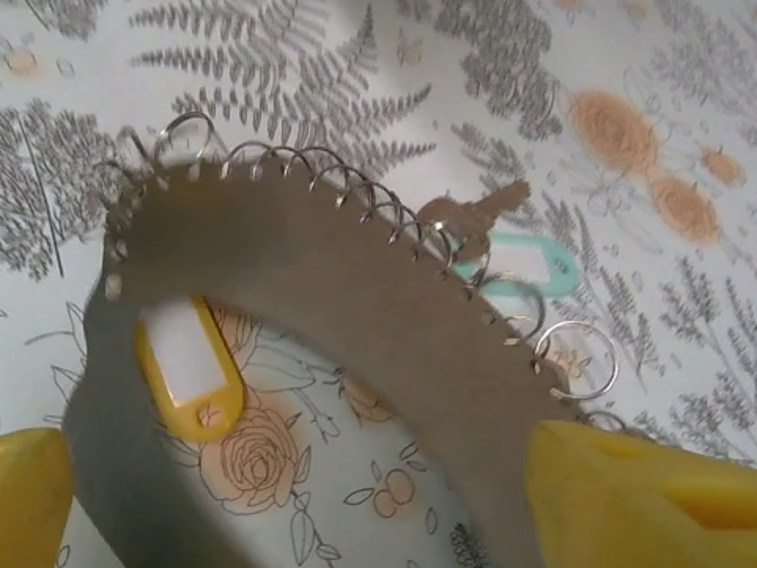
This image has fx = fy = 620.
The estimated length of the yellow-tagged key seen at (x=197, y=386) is 0.037 meters.
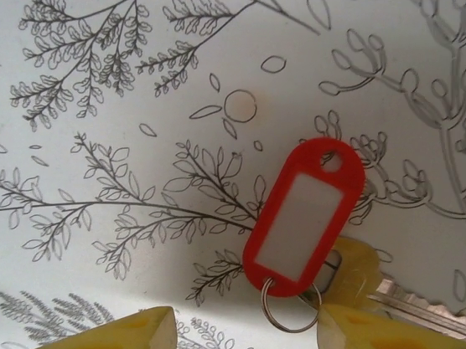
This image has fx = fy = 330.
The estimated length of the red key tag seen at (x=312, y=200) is 0.045 meters.
